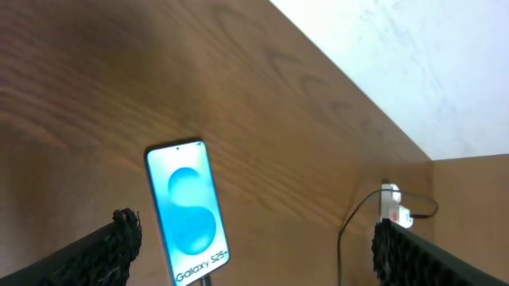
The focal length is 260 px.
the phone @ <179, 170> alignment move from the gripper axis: Left 88 millimetres and down 86 millimetres.
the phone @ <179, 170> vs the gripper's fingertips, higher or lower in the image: Higher.
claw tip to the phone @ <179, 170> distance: 218 millimetres.
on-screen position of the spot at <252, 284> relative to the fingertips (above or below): Below.
